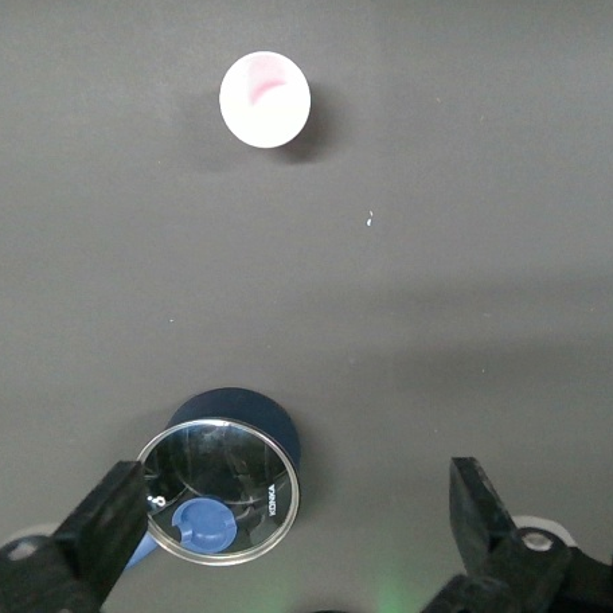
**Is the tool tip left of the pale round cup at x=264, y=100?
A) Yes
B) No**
B)

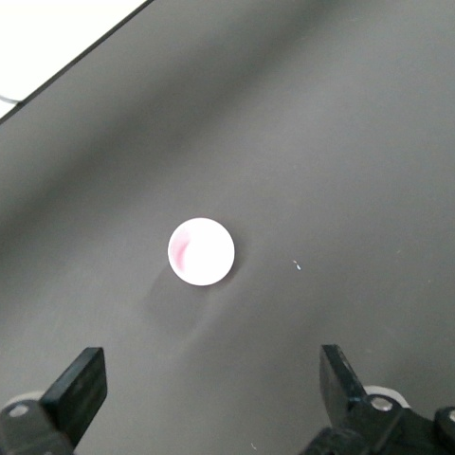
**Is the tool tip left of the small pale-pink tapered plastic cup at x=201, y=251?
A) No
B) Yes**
A)

